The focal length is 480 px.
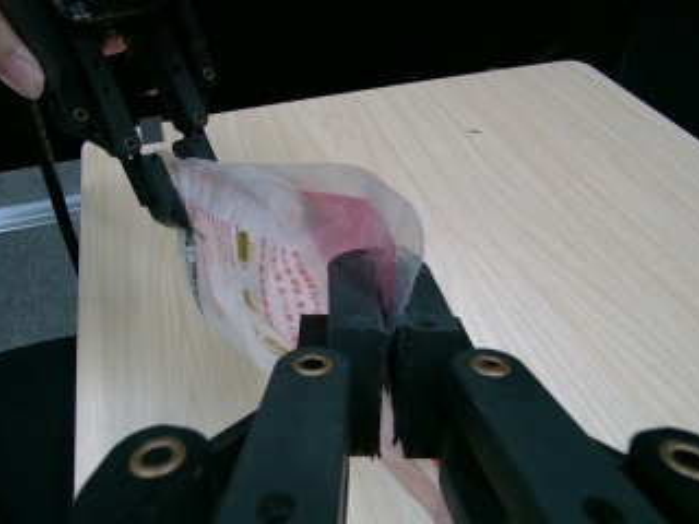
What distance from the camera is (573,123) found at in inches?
19.76

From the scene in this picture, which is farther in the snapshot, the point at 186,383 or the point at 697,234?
the point at 697,234

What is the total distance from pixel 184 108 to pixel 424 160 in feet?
0.89

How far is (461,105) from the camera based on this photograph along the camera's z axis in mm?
517

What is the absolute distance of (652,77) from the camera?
4.307ft

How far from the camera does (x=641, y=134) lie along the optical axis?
49.4 cm

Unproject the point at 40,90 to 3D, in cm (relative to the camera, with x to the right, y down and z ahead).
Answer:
(-13.0, -7.2, 19.4)

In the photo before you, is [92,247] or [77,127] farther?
[92,247]

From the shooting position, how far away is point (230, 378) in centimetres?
29.5

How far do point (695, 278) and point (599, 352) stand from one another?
11.8cm

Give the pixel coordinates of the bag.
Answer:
(276,252)

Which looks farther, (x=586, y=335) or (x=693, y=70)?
(x=693, y=70)

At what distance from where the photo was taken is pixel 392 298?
0.09 meters

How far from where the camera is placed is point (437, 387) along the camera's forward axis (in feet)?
0.26

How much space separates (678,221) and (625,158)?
0.287 feet

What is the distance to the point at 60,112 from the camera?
7.67 inches

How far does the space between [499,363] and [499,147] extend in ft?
1.42

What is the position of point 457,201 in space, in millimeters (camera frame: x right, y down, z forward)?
(93, -52, 413)
